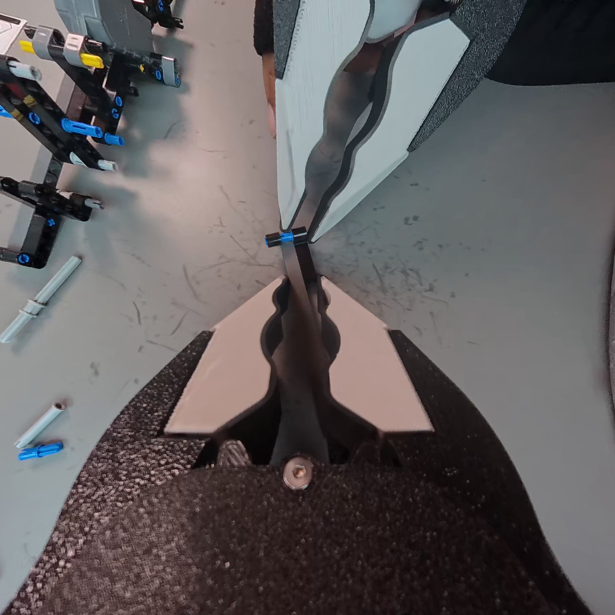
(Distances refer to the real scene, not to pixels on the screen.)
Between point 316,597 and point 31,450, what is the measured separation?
0.531 feet

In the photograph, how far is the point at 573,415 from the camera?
0.476 feet

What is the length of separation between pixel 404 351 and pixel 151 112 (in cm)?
22.1

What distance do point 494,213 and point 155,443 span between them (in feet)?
0.707

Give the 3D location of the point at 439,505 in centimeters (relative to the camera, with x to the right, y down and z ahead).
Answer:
(2.4, 3.6, 4.7)

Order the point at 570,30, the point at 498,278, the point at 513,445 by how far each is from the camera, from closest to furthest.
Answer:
1. the point at 513,445
2. the point at 498,278
3. the point at 570,30

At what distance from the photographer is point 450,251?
16.4 centimetres

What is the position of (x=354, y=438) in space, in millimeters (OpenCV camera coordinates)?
(13, 36, 71)

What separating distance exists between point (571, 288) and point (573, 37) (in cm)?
18.0

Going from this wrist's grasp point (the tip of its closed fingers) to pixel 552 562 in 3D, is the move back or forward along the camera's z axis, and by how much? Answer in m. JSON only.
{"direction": "back", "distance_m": 0.109}

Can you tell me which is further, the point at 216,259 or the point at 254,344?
the point at 216,259

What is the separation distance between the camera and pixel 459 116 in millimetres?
187

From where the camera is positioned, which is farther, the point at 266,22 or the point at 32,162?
the point at 32,162

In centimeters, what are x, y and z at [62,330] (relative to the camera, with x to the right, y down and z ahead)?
(-13.5, 1.3, 14.2)

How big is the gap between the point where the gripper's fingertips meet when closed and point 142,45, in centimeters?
18.3

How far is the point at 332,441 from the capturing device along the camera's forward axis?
135 millimetres

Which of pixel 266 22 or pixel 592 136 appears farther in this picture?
pixel 592 136

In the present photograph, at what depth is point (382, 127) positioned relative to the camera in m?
0.115

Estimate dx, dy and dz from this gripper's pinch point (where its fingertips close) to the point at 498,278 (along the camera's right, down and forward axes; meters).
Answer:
(0.119, -0.004, 0.009)

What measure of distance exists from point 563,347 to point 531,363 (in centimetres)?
2.3

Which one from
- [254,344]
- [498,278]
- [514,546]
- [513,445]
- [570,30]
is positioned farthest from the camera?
[570,30]

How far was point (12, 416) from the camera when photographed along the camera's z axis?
0.432 feet

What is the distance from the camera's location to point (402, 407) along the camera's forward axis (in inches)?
2.72

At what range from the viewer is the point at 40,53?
0.129 meters

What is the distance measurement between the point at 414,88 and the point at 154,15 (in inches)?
7.21

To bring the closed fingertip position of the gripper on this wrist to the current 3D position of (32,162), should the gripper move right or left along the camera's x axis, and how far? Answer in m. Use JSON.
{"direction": "left", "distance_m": 0.173}

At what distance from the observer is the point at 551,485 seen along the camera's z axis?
137 mm
